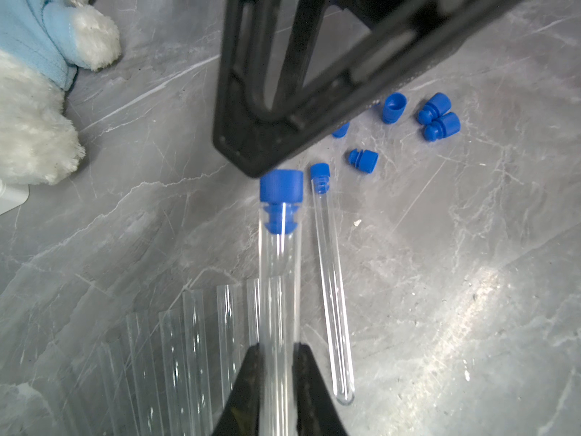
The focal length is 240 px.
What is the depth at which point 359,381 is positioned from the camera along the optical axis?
0.557 feet

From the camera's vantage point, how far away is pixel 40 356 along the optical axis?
0.701ft

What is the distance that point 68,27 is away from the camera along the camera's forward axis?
0.761 ft

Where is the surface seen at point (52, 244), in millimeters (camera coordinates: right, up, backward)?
(-234, -24, -236)

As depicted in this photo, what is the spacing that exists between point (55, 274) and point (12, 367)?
0.083 meters

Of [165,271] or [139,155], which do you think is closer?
[165,271]

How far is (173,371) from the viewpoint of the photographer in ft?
0.629

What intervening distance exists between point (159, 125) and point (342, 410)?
279 mm

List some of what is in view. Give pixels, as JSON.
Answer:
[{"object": "clear test tube", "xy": [280, 271]}, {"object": "blue stopper", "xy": [281, 189]}]

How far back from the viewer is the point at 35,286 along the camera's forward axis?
0.229 meters

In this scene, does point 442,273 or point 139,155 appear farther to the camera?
point 139,155

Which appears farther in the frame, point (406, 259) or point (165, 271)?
point (165, 271)

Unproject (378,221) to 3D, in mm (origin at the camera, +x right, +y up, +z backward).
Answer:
(67, -2, -189)

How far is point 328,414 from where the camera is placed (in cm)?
6.3

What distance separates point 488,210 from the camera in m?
0.177

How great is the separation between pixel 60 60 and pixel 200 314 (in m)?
0.283

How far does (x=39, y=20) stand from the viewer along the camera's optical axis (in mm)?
231

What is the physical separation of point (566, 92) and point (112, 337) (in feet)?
1.323
